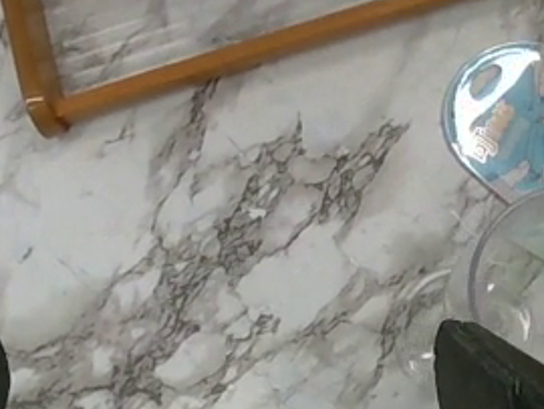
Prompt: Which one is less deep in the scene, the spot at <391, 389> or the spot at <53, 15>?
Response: the spot at <391, 389>

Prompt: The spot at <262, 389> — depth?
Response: roughly 39.8 cm

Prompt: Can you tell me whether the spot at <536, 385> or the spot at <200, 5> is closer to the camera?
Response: the spot at <536, 385>

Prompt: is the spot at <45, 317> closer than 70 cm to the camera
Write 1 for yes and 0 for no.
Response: 1

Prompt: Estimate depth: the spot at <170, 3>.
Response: roughly 44.9 cm

